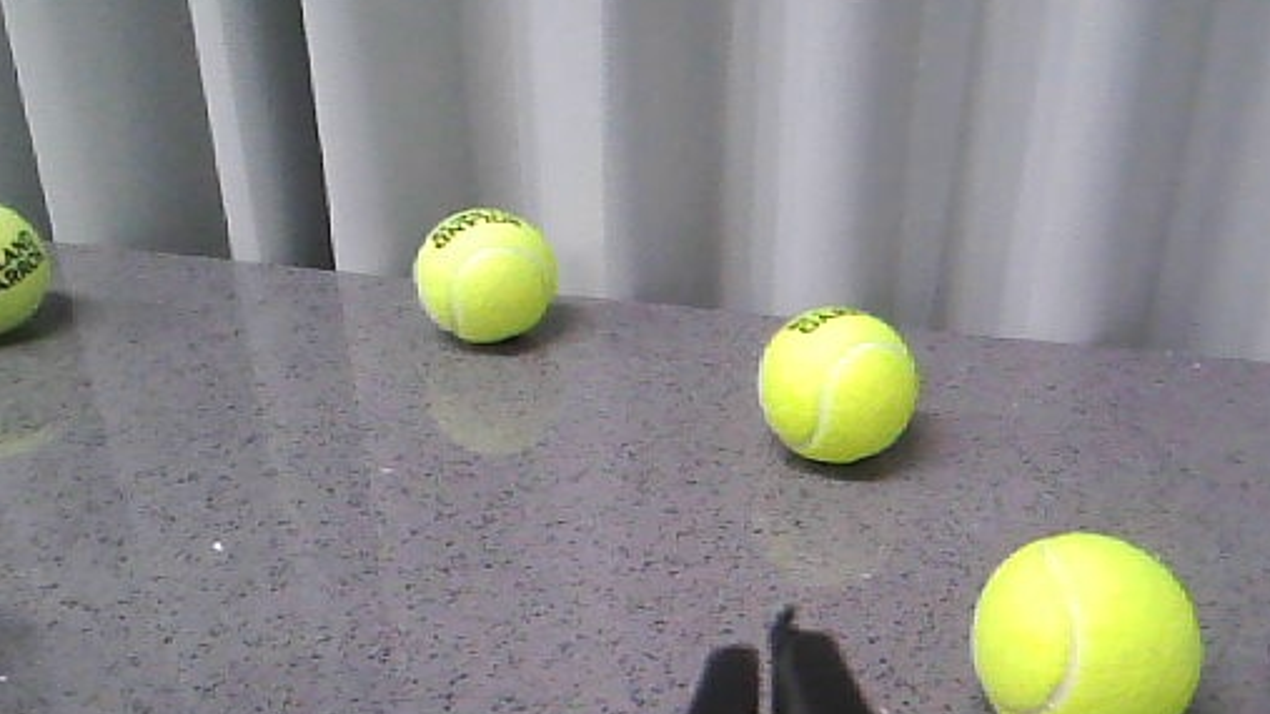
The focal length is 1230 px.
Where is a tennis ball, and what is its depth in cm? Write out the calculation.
Location: (1085, 642)
Opposite edges: (970, 646), (1203, 646)
Apparent size = 1203 - 970 = 233 px
Real size ~ 6.7 cm
Depth = focal length * real size / apparent size = 1230 * 6.7 / 233 = 35.4 cm
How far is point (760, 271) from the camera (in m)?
0.70
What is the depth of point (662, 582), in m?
0.45
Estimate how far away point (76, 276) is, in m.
0.69
